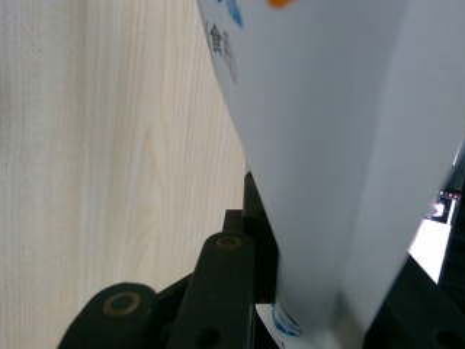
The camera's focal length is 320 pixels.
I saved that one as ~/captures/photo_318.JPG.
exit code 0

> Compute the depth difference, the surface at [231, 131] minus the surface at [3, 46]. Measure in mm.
213 mm.
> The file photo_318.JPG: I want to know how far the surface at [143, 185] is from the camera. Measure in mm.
239 mm.
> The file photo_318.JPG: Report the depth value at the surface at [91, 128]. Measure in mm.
188 mm.
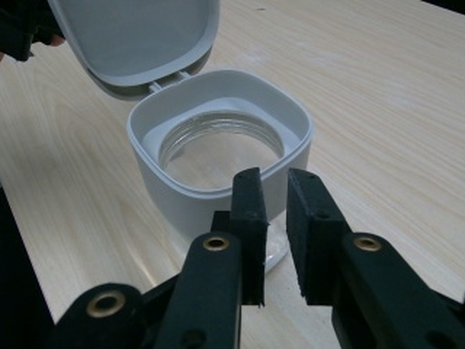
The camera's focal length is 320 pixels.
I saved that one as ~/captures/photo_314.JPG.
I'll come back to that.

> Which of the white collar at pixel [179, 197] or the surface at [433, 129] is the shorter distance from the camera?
The white collar at pixel [179, 197].
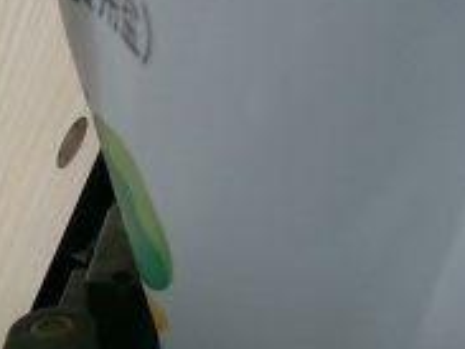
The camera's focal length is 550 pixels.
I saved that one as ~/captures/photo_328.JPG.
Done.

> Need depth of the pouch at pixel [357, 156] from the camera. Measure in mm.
52 mm.
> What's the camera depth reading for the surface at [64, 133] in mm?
437 mm.
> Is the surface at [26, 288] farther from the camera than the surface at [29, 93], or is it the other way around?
The surface at [26, 288].
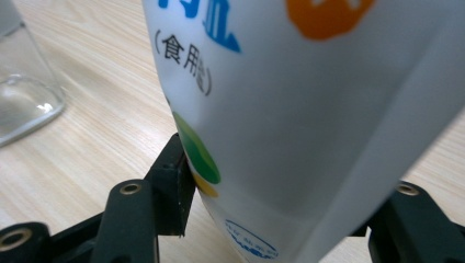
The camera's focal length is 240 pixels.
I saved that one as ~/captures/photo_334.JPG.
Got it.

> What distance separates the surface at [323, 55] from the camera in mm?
38 mm.
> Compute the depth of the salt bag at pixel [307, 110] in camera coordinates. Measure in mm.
44 mm.
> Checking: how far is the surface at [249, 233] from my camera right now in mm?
76 mm.
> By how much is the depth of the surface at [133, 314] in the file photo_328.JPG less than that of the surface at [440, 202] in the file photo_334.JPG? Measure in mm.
89 mm.
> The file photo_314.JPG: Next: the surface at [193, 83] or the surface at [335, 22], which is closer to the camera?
The surface at [193, 83].
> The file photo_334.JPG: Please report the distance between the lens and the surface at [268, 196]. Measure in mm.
62 mm.
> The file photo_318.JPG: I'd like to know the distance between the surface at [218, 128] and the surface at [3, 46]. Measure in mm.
204 mm.
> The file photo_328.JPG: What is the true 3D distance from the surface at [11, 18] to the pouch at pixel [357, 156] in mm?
283 mm.
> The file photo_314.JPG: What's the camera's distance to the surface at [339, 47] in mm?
384 mm.
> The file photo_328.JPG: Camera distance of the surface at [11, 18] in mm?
290 mm.
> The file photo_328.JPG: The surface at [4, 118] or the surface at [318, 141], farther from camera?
The surface at [4, 118].
